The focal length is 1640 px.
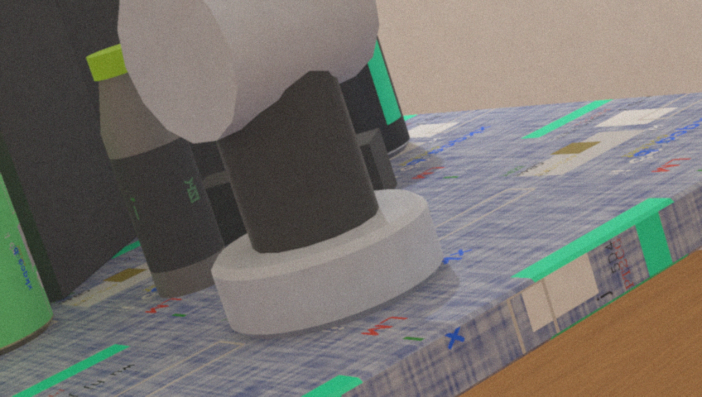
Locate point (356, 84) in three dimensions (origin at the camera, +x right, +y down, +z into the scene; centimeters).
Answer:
(0.3, -7.2, 103.9)

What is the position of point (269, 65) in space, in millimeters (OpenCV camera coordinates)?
(-36, -58, 719)

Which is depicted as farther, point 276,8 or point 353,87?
point 353,87

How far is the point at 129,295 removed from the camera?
92.3 cm

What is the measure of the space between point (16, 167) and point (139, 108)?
0.114 metres

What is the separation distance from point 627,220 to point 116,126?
0.278m

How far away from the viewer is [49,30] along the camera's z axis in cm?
101.6

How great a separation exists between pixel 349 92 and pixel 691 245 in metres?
0.321

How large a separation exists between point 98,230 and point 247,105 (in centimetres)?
32.0

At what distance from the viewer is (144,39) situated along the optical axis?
0.745 m

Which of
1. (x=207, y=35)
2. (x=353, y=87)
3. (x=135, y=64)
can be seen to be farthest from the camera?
(x=353, y=87)

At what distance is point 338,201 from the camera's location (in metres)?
0.752

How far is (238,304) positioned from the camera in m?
0.755

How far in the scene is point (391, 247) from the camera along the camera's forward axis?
74.0cm

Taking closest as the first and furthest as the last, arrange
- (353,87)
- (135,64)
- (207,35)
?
(207,35)
(135,64)
(353,87)

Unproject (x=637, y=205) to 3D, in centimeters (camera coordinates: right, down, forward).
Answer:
(13.5, 0.3, 77.5)

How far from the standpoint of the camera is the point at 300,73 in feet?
2.419

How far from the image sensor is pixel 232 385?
706 millimetres

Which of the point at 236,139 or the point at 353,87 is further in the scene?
the point at 353,87

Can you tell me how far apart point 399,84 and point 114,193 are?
107.66 inches

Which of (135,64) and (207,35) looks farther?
(135,64)

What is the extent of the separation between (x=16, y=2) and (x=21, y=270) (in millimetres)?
185

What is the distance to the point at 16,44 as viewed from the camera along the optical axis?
38.29 inches
